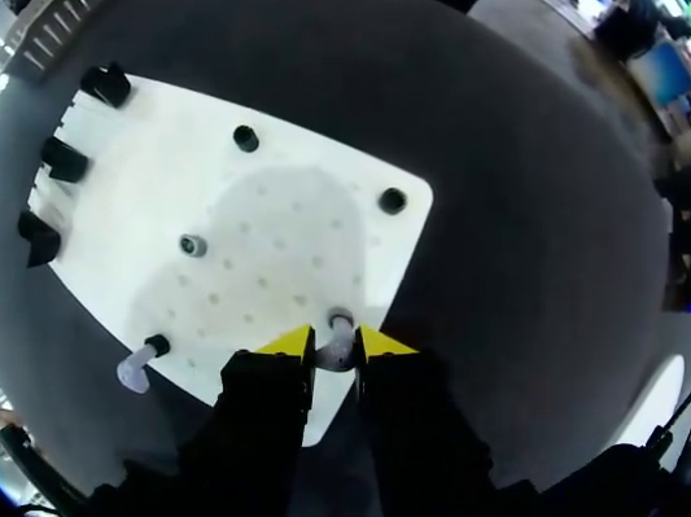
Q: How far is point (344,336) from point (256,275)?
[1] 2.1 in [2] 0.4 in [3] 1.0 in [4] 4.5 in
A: 1
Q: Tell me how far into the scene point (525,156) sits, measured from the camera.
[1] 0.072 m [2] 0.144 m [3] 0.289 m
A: 2
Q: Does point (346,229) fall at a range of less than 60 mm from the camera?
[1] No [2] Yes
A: 1
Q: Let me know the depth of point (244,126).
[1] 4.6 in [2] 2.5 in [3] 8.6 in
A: 1
